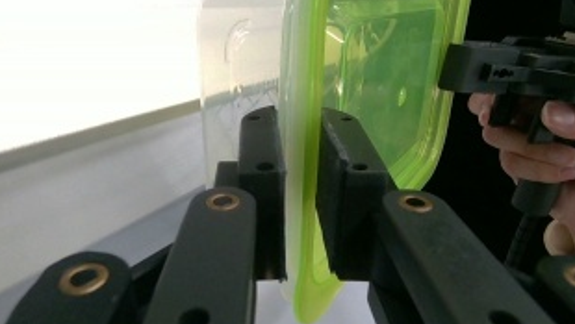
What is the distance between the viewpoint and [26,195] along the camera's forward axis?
0.298 meters

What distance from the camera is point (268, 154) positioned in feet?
0.292

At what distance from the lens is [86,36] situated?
1.338 feet

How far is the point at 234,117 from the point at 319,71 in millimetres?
74

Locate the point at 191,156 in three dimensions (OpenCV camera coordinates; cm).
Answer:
(-10.1, -0.6, 42.2)

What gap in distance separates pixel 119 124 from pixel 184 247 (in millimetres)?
354

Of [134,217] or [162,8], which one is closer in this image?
[134,217]

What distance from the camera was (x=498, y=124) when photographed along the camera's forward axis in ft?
0.852

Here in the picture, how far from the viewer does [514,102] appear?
0.253 m

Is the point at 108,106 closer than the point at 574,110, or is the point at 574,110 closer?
the point at 574,110

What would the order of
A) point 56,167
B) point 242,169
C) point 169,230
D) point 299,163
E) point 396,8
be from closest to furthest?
point 242,169
point 299,163
point 396,8
point 56,167
point 169,230

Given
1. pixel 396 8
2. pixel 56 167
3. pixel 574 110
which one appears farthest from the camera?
pixel 56 167

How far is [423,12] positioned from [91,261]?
0.190 meters

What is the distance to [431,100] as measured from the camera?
0.742 ft

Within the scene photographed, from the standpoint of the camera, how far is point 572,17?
250 mm

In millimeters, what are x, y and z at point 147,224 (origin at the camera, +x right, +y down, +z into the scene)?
(-128, 57, 362)

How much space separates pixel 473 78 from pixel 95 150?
30.5 cm

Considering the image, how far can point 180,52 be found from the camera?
1.611 ft

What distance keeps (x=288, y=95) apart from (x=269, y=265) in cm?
4.3

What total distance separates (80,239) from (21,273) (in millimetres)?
46

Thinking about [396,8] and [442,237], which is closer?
[442,237]

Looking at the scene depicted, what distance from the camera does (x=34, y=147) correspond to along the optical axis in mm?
319

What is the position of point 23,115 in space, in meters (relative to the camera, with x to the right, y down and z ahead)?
(-0.222, -0.039, 0.325)
